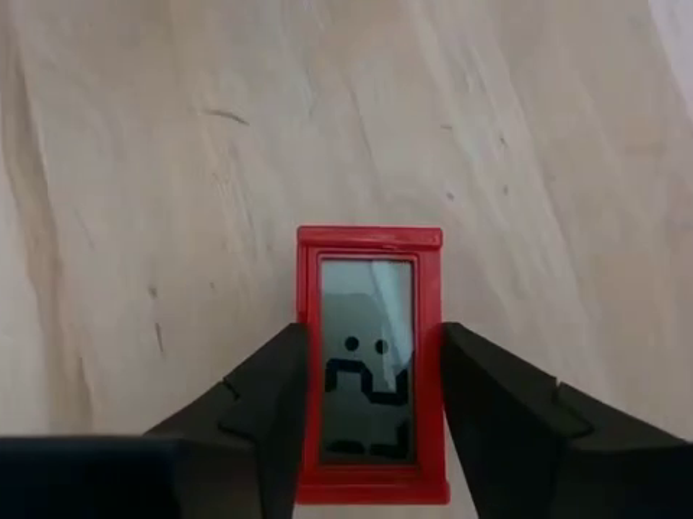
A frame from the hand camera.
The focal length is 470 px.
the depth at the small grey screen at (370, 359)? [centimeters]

10.7

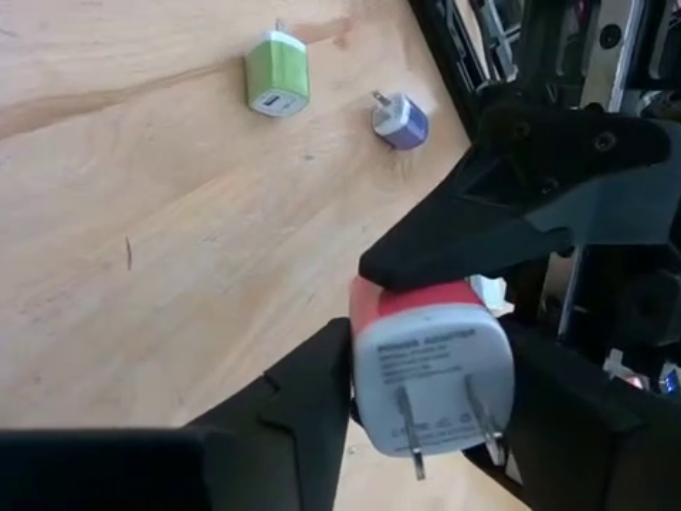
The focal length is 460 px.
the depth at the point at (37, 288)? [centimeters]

16.8

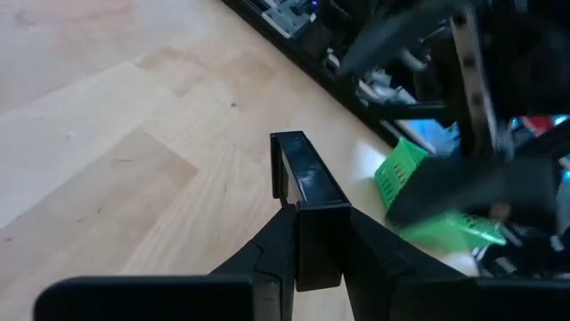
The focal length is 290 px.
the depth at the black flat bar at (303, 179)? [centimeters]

9.6

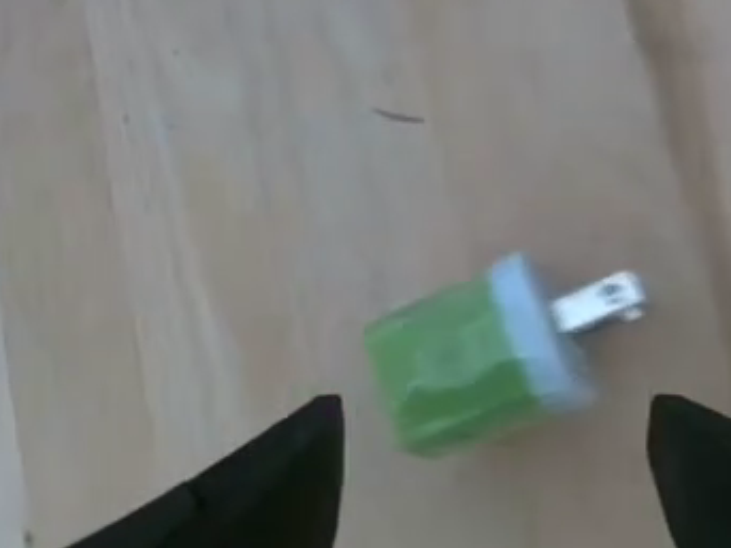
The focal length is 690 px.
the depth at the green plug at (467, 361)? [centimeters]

12.1

